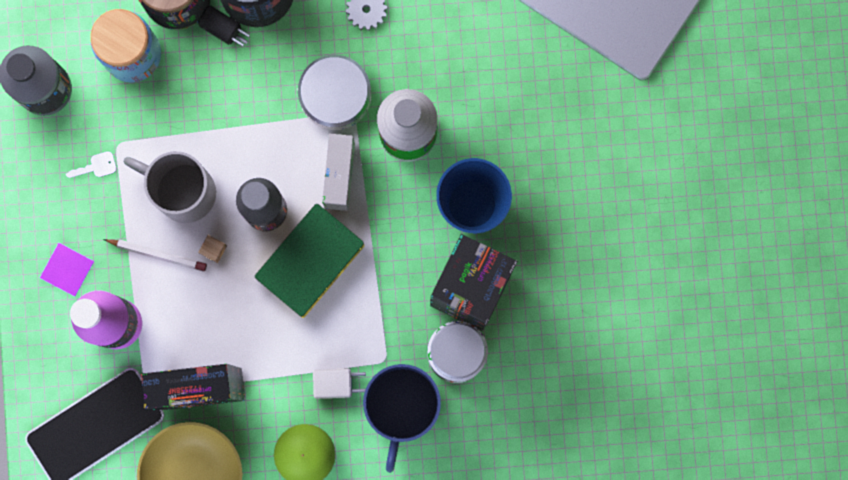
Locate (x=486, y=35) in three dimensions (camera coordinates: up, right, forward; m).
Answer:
(0.241, 0.074, 2.443)

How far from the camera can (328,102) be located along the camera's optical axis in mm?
2398

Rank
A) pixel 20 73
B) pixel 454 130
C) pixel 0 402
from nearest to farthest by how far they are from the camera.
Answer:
pixel 20 73, pixel 454 130, pixel 0 402

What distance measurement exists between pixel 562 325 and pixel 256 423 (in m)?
0.37

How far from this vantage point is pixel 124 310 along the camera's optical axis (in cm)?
227.3

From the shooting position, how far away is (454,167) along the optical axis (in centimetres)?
233.6

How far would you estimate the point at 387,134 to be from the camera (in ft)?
7.58

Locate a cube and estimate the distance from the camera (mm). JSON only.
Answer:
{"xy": [212, 248], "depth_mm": 2394}

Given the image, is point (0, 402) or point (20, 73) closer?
point (20, 73)

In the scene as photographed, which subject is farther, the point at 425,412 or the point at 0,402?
the point at 0,402

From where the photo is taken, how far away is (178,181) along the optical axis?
2.42m

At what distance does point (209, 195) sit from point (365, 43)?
265 mm

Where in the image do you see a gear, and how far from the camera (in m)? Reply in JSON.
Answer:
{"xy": [366, 17], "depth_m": 2.432}

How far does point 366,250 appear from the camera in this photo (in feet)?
7.93

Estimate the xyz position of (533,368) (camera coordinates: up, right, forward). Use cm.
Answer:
(-14.9, 12.7, 240.9)

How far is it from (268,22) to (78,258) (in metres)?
0.35

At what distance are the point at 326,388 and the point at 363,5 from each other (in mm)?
451

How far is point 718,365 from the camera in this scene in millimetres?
2410

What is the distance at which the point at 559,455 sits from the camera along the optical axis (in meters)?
2.40
